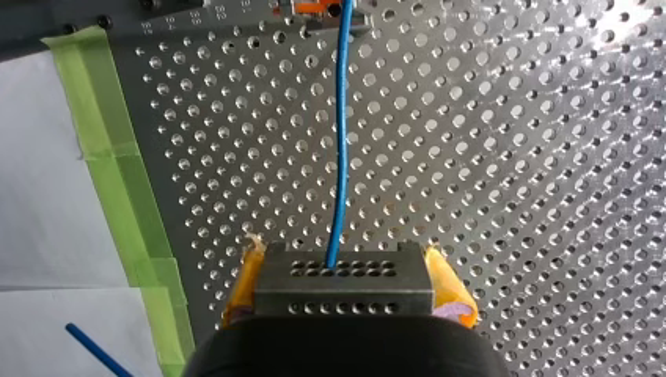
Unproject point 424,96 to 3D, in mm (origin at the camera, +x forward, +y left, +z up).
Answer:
(344, -65, 77)

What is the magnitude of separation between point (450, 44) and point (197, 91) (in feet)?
0.63

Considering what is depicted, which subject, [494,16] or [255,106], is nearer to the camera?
[494,16]

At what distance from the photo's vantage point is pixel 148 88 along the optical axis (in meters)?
0.37

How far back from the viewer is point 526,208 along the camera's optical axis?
1.173 ft

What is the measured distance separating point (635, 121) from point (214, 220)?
0.33m

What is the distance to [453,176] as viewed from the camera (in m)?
0.36

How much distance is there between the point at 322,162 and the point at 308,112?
40mm

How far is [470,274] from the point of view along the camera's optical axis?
38.0 cm

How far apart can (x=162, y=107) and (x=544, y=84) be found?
0.28m

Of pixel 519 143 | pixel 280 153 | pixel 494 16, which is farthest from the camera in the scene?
pixel 280 153

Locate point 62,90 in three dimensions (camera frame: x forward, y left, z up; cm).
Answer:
(38.2, 22.0, 9.0)

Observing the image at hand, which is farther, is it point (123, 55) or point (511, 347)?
point (511, 347)

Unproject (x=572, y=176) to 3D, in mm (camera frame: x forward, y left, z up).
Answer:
(346, -173, 18)

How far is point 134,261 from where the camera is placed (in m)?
0.42

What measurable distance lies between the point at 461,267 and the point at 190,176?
0.23 m

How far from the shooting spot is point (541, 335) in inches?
15.24

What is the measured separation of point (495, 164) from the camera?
0.35 meters

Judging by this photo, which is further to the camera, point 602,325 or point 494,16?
point 602,325

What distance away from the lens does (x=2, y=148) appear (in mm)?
407

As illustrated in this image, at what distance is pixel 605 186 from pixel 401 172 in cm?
14.7

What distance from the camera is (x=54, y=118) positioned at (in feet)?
1.28

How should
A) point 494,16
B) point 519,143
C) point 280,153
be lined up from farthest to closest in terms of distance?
1. point 280,153
2. point 519,143
3. point 494,16
